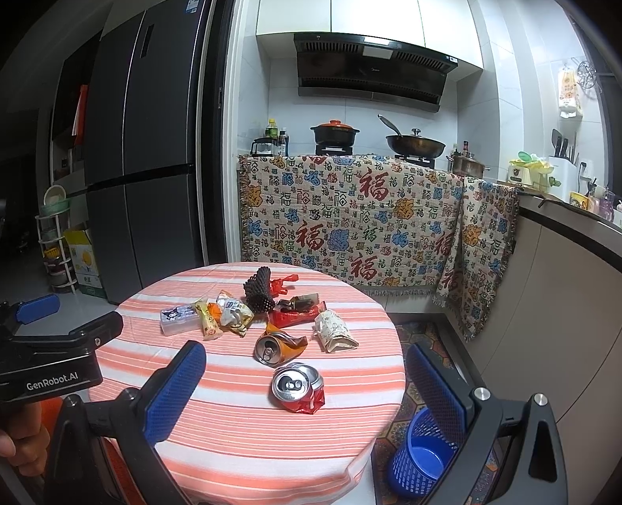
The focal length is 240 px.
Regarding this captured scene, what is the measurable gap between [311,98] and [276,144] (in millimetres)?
546

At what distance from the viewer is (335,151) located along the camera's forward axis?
1165mm

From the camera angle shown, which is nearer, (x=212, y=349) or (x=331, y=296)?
(x=212, y=349)

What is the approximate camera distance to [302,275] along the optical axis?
710 millimetres

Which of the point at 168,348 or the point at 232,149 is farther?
the point at 232,149

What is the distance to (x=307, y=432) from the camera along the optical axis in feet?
0.820

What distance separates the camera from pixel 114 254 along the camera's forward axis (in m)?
1.196

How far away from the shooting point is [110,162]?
0.956 meters

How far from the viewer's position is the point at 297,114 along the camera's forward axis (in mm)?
1388

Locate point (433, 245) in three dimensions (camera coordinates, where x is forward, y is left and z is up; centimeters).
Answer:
(97.6, -53.7, 3.9)

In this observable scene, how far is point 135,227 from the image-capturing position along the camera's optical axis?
1098 mm

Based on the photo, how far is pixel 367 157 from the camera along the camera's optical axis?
901 millimetres

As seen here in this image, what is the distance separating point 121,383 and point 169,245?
0.966 metres

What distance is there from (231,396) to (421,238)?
0.937 metres

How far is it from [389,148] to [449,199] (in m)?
0.701

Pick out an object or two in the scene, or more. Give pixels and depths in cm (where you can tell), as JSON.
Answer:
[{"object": "side counter", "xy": [566, 280]}, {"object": "dark fridge", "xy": [151, 154], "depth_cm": 91.7}, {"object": "red wrapper", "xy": [295, 315], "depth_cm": 45.3}, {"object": "blue mesh bin", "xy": [422, 450]}, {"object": "crumpled paper wrapper", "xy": [333, 330], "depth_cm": 39.7}, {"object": "crushed orange can", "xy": [277, 345], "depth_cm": 34.9}]

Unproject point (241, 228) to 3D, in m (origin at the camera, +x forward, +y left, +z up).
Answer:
(1.027, 0.299, 0.106)

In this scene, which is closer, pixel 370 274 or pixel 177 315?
pixel 177 315
